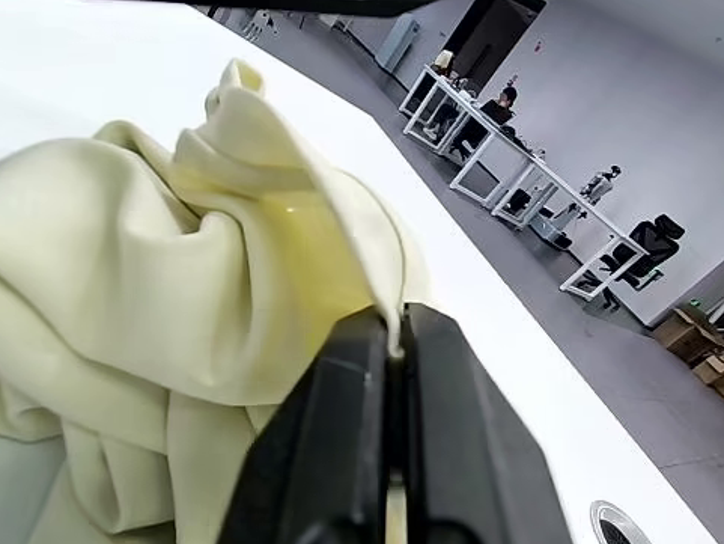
Q1. I'd like the distance from the camera to the shirt @ (146,246). Answer in a sentence.
A1. It's 0.104 metres away.

Q2. I'd like the distance from the camera to pixel (137,511). Answer in a sentence.
A2. It's 0.122 metres away.

Q3. I'd like the distance from the camera to pixel (632,523). Answer in a sentence.
A3. It's 0.279 metres away.

Q4. I'd like the distance from the camera to pixel (309,368). Answer in a sentence.
A4. It's 0.071 metres away.

Q5. I'd like the distance from the camera to pixel (223,180). Answer in a sentence.
A5. It's 0.122 metres away.

Q6. I'd like the distance from the camera to pixel (225,431). Answer in a sentence.
A6. It's 0.119 metres away.

Q7. In this image, is pixel (121,430) over 0.19 metres away from the camera?
A7. Nope.

Q8. The shirt @ (146,246) is how far from pixel (223,180)? Tell me briefly.
A8. approx 0.028 metres

